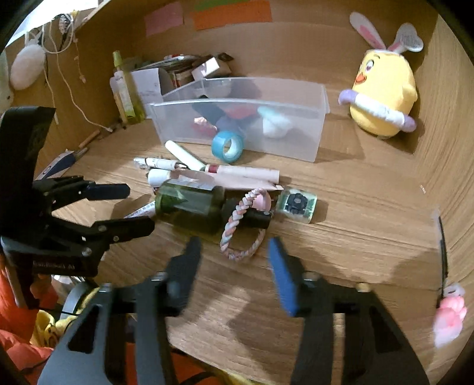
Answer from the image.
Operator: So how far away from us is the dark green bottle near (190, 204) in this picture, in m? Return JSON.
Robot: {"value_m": 0.135}
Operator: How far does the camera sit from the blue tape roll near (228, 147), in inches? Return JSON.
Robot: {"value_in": 9.0}
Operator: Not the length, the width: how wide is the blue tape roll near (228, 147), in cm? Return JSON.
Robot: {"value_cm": 4.1}
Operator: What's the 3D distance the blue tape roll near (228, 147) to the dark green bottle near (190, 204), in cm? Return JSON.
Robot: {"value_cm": 12.0}
